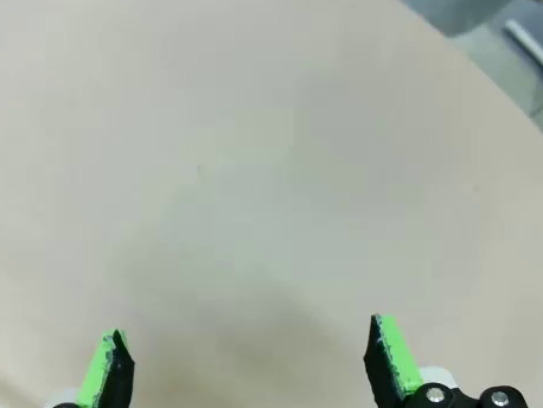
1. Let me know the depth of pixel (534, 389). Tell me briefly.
Its depth is about 27.7 centimeters.
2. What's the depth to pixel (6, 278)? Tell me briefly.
21.3 centimeters or so.
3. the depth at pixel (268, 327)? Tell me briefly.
It's roughly 24.2 centimeters from the lens.
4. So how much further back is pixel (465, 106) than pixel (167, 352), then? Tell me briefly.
Just about 7.1 centimeters.
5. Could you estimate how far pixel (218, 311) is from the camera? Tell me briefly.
It's 23.7 centimeters away.
